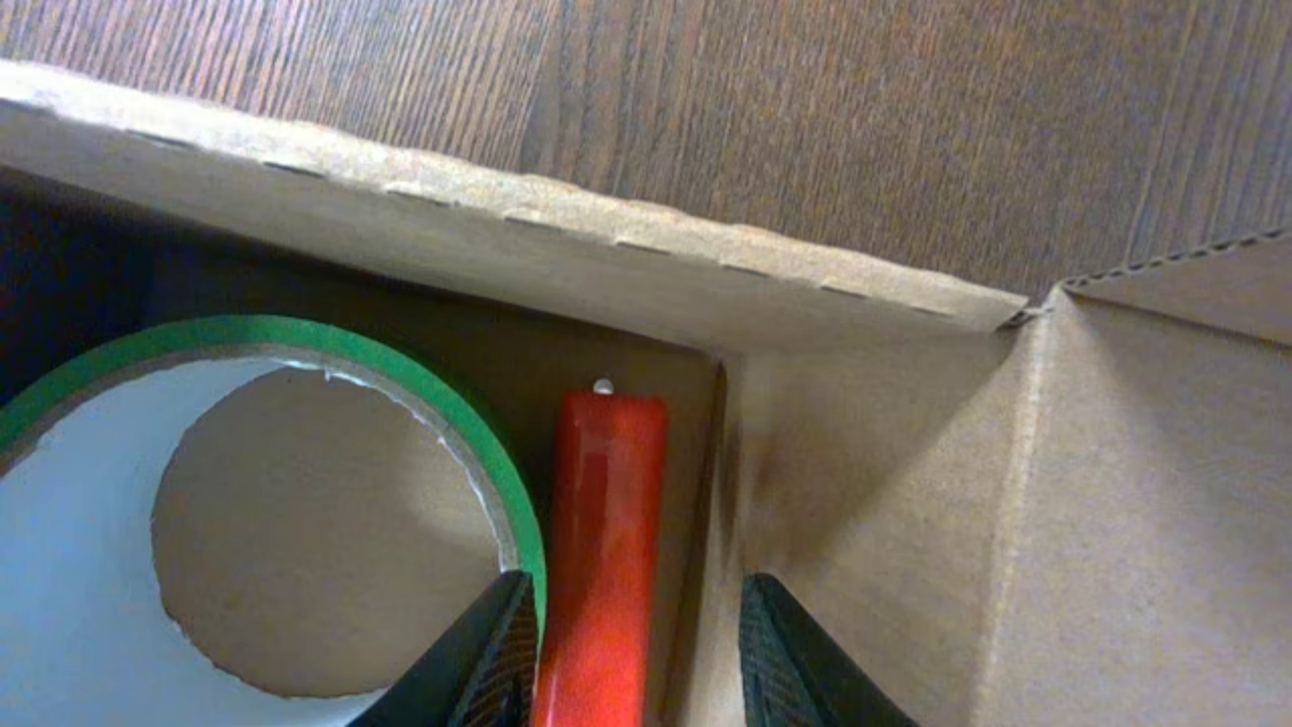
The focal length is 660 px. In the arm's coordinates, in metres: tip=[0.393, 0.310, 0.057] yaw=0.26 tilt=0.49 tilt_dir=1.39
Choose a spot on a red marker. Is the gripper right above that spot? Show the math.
Red marker: pixel (612, 433)
Spot straight below the gripper: (603, 543)
Offset right in the picture ≈ 0.003 m
Offset up in the picture ≈ 0.021 m
Picture right, in the arm's axes = (cos(yaw), sin(yaw)) = (cos(0.26), sin(0.26)) = (0.966, 0.257)
Picture up, in the arm's axes = (-sin(yaw), cos(yaw)) = (-0.257, 0.966)
Move = offset right × picture right + offset up × picture up = 0.003 × (0.966, 0.257) + 0.021 × (-0.257, 0.966) = (-0.002, 0.021) m
New position = tip + move = (0.393, 0.310) + (-0.002, 0.021) = (0.391, 0.331) m
Distance to move = √((-0.002)² + 0.021²) = 0.021 m
Lined up (within 0.02 m)? 0.021 ≥ 0.02, so no
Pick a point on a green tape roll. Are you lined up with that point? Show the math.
Green tape roll: pixel (235, 340)
Spot straight below the gripper: (603, 543)
Offset right in the picture ≈ -0.058 m
Offset up in the picture ≈ 0.038 m
Picture right, in the arm's axes = (cos(yaw), sin(yaw)) = (cos(0.26), sin(0.26)) = (0.966, 0.257)
Picture up, in the arm's axes = (-sin(yaw), cos(yaw)) = (-0.257, 0.966)
Move = offset right × picture right + offset up × picture up = -0.058 × (0.966, 0.257) + 0.038 × (-0.257, 0.966) = (-0.066, 0.022) m
New position = tip + move = (0.393, 0.310) + (-0.066, 0.022) = (0.327, 0.332) m
Distance to move = √((-0.066)² + 0.022²) = 0.070 m
Lined up (within 0.02 m)? 0.070 ≥ 0.02, so no
